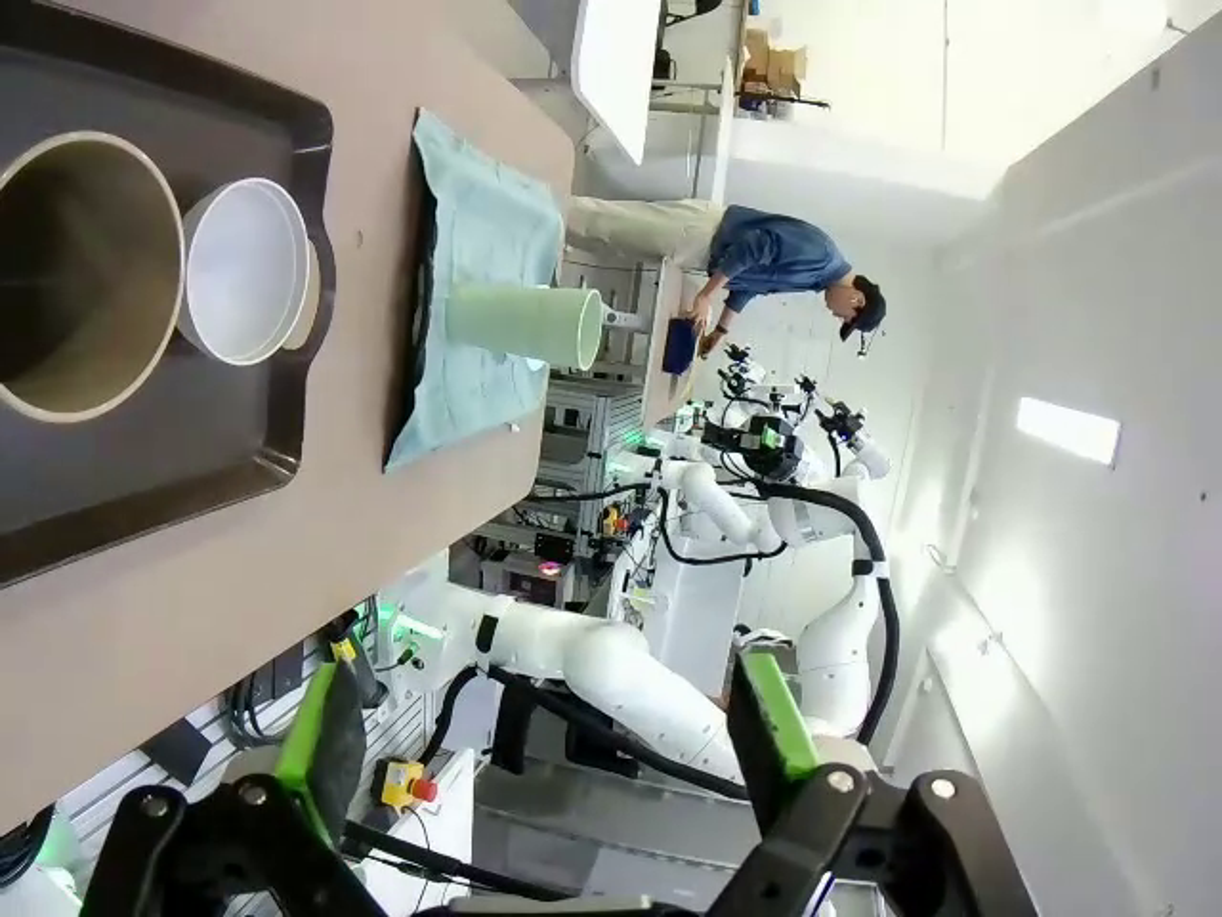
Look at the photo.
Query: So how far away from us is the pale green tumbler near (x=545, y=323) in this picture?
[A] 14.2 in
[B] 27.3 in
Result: B
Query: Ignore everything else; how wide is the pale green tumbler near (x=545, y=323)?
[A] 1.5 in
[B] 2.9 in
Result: B
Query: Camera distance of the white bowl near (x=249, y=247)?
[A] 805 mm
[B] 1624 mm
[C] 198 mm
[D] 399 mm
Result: D
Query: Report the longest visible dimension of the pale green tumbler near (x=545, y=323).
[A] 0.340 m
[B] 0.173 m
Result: B
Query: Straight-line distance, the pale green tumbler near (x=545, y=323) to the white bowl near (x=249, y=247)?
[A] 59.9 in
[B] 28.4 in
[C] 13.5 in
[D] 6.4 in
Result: C
